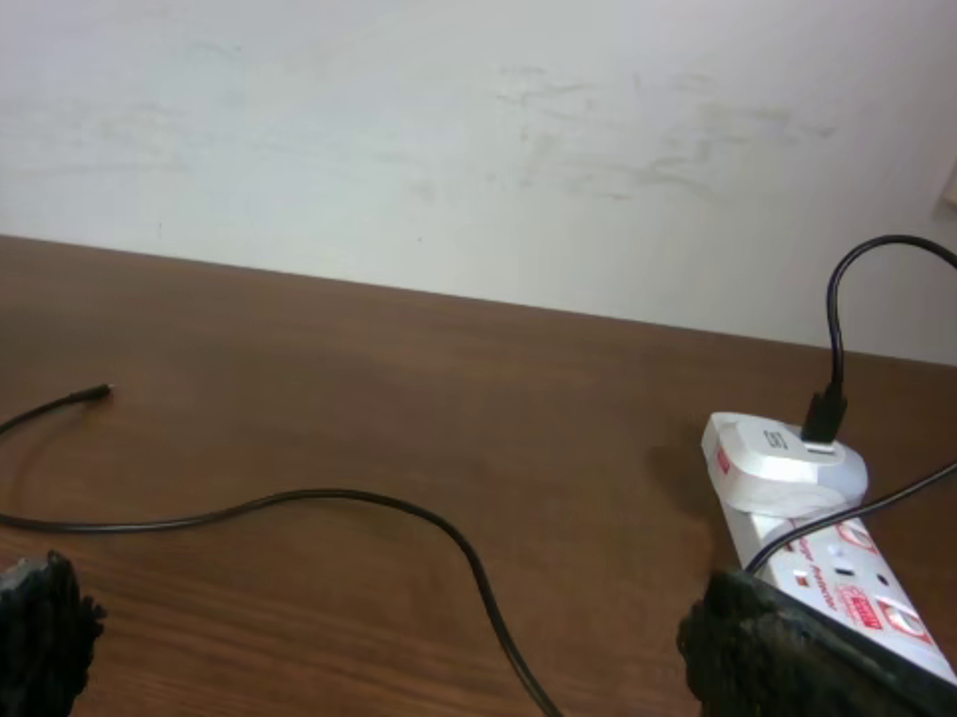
Prompt: How much lateral travel brings the tool tip in line with the white adapter seen at column 788, row 480? Use meters. Count right as positive.
Response: +0.198

Prompt: remaining gripper advance to the white adapter seen at column 788, row 480? Use meters.
Response: 0.200

